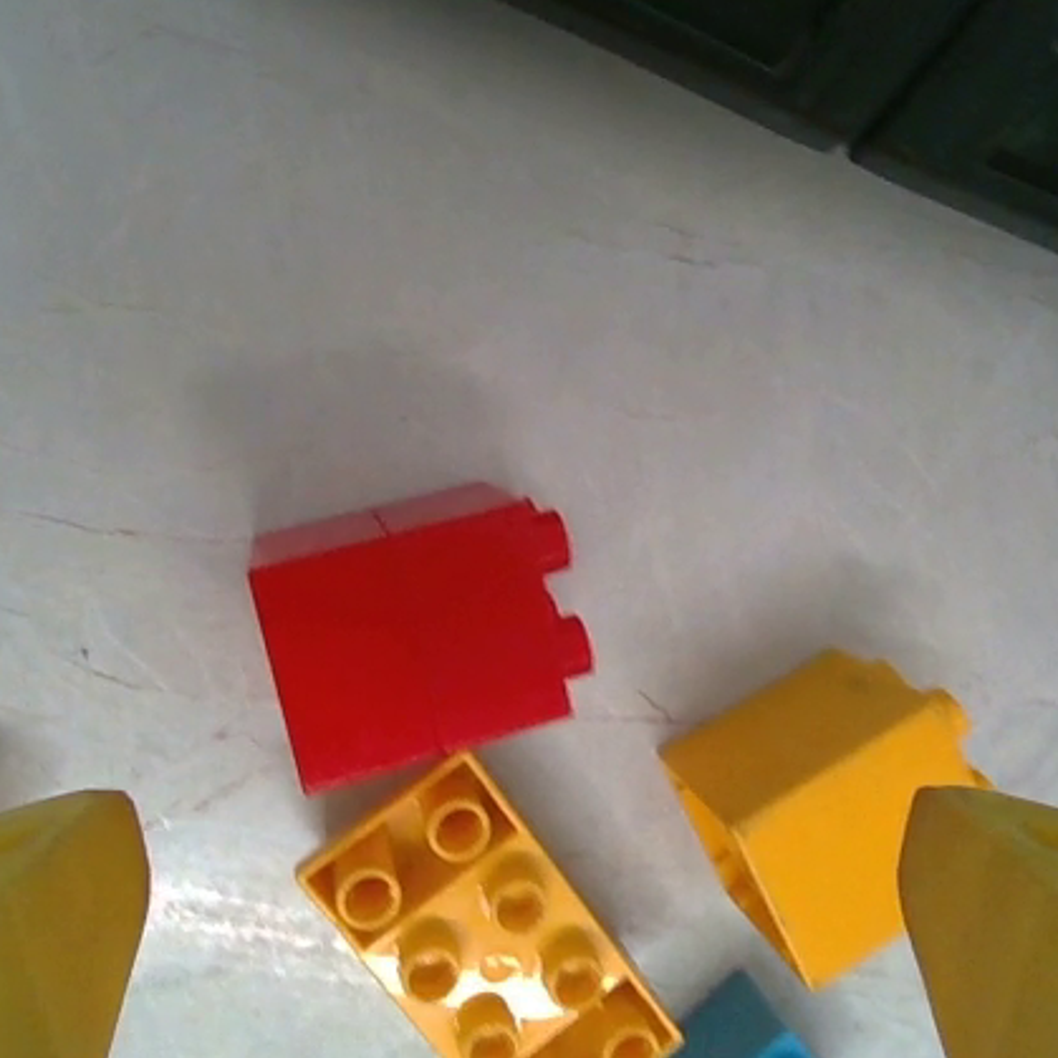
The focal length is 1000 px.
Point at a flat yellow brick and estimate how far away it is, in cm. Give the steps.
Pixel: (486, 922)
Edges: (409, 1018), (575, 894)
Apparent size = √((575 - 409)² + (1018 - 894)²) = 207 px
Real size ≈ 3.1 cm
Distance from the camera = focal length · real size / apparent size = 1000 · 3.1 / 207 = 15.0 cm
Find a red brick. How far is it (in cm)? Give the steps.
Pixel: (415, 632)
Edges: (272, 668), (553, 597)
Apparent size = √((553 - 272)² + (668 - 597)²) = 290 px
Real size ≈ 3.8 cm
Distance from the camera = focal length · real size / apparent size = 1000 · 3.8 / 290 = 13.1 cm
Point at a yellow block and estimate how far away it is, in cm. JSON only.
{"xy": [824, 809], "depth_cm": 14.8}
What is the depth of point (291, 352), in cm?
15.6
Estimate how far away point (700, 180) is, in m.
0.17
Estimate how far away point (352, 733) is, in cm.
13.1
